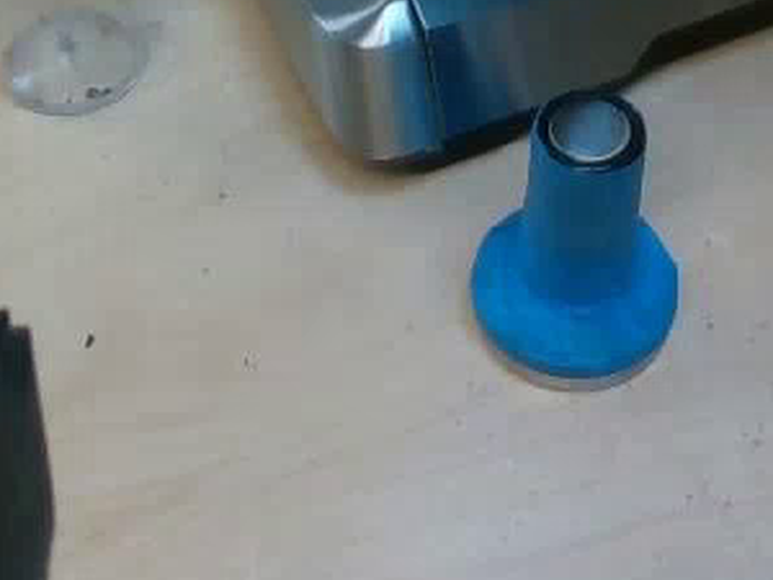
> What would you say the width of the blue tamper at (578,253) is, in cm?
The blue tamper at (578,253) is approximately 4.4 cm in width.
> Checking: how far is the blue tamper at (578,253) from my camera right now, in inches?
The depth of the blue tamper at (578,253) is 13.9 in.
